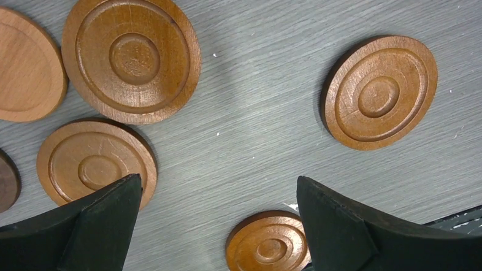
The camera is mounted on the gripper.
Horizontally speaking, is the brown coaster seen at (x=384, y=83) right of the tool tip?
Options: No | Yes
Yes
How much approach distance remains between the fingertips and the brown coaster seen at (x=384, y=83)?
Options: 0.12 meters | 0.20 meters
0.12 meters
